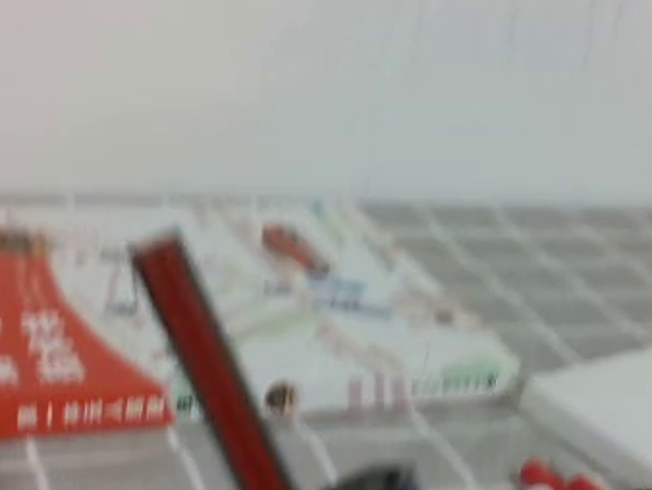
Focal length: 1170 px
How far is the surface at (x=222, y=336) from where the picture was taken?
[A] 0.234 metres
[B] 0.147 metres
B
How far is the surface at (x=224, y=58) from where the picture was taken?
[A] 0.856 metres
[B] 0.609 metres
B
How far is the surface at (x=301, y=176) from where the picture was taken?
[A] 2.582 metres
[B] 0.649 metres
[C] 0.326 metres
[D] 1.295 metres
B
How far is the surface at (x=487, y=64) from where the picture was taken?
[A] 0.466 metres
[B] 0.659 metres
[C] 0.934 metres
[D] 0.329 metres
B
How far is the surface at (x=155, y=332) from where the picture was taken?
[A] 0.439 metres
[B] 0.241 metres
A
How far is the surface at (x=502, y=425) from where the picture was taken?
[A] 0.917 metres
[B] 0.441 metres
B
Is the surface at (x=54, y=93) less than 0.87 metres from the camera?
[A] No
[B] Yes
B
